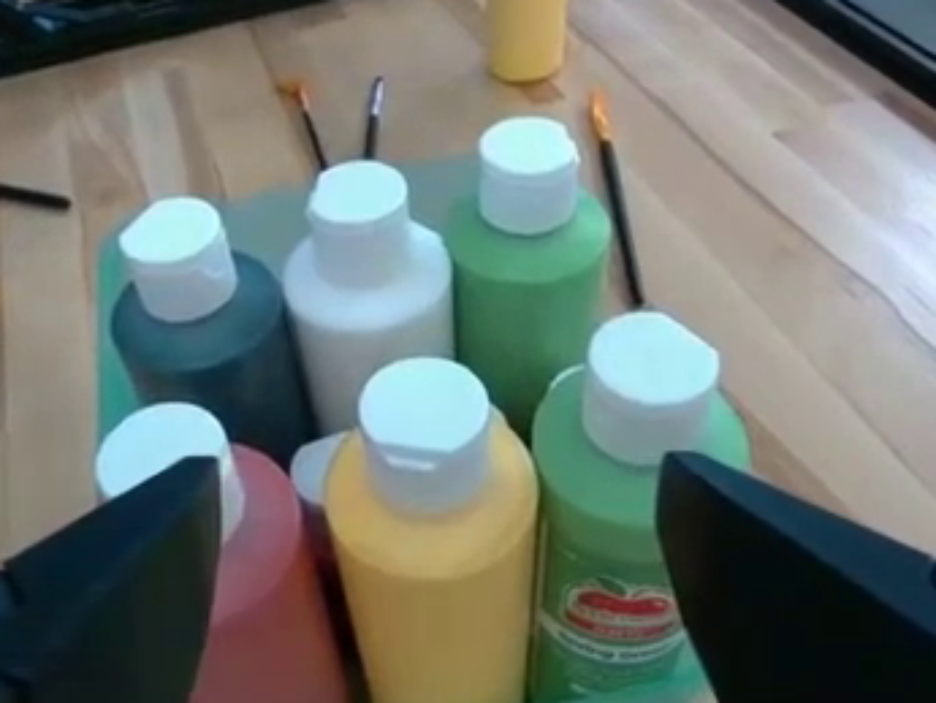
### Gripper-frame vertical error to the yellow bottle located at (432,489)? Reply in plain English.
For the arm to point straight at the yellow bottle located at (432,489), its up/down shift in the gripper frame is 3.6 cm down.

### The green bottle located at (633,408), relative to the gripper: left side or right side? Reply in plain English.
Right, no doubt.

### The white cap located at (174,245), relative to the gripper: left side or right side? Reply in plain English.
Left, no doubt.

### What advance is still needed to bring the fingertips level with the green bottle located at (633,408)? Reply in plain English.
7.1 cm ahead.

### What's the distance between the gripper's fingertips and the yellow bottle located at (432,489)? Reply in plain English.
The fingertips are 7.5 cm from the yellow bottle located at (432,489).

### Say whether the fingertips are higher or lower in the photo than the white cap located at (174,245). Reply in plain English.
In the photo, the fingertips appear lower than the white cap located at (174,245).

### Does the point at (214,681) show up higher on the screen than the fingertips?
No.

